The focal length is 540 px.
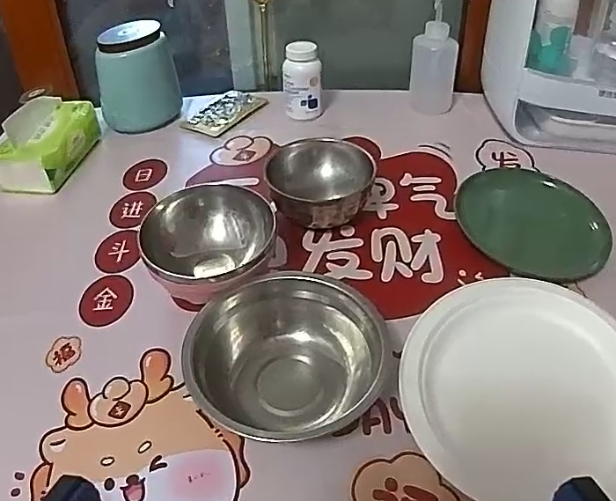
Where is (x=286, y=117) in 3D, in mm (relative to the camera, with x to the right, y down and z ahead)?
(-30, -183, 729)

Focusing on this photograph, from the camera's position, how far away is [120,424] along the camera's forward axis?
1.305ft

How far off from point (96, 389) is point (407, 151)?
45.5 centimetres

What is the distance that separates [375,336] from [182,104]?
49.7 cm

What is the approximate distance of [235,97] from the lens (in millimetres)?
764

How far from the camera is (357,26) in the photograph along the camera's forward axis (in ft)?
2.50

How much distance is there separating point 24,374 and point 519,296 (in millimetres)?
457

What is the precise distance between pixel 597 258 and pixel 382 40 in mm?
463

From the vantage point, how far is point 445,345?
1.448ft

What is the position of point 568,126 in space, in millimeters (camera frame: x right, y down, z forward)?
(335, -172, 640)

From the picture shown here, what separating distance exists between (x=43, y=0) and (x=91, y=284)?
47.3cm

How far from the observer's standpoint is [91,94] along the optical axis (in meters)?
0.81

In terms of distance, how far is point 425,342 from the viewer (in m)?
0.43

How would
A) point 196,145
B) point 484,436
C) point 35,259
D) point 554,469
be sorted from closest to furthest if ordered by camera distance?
point 554,469 → point 484,436 → point 35,259 → point 196,145

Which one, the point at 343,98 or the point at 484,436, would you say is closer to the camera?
the point at 484,436

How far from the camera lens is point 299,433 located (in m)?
0.36

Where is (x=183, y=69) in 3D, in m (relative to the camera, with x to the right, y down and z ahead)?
(-0.191, -0.285, 0.796)

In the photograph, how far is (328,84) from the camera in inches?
32.52

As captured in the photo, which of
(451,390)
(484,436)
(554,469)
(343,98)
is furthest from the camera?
(343,98)

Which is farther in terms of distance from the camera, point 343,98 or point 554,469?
point 343,98

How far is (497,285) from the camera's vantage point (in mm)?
469

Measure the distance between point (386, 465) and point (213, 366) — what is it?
0.15 m

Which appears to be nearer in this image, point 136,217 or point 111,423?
point 111,423
